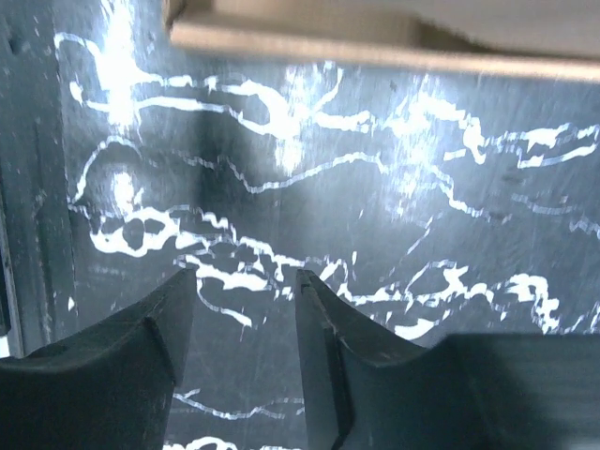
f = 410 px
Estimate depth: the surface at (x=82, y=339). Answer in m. approximately 0.077m
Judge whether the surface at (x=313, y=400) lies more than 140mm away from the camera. no
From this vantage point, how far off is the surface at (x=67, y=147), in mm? approximately 178mm
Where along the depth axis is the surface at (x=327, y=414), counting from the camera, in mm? approximately 80mm
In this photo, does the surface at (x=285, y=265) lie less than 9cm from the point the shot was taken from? no
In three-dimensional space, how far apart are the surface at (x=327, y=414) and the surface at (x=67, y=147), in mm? approximately 166mm
